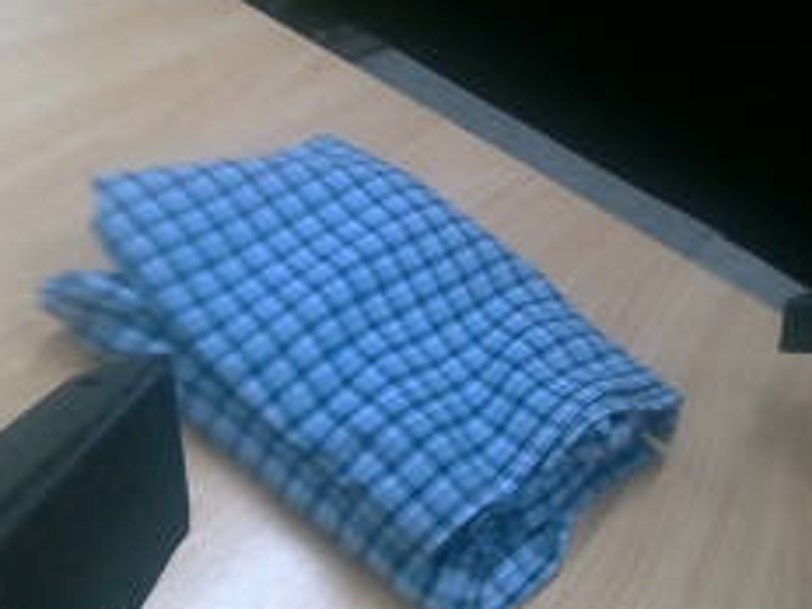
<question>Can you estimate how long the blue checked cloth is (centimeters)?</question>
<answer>19.3 cm.</answer>
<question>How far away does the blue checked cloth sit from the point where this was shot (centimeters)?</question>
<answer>24.6 cm.</answer>
